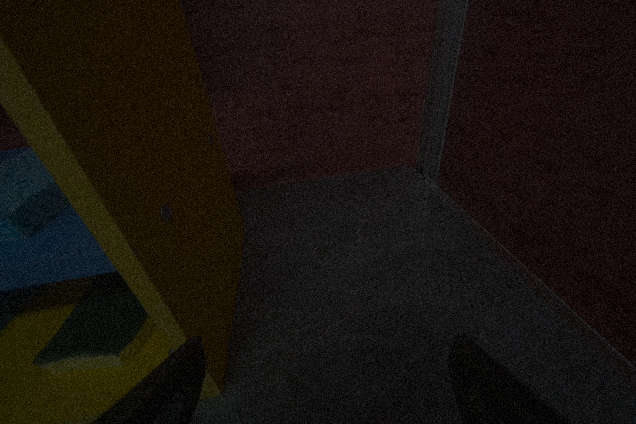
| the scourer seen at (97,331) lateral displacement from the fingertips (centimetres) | 18.4 left |
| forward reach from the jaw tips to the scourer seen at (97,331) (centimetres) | 8.4 |
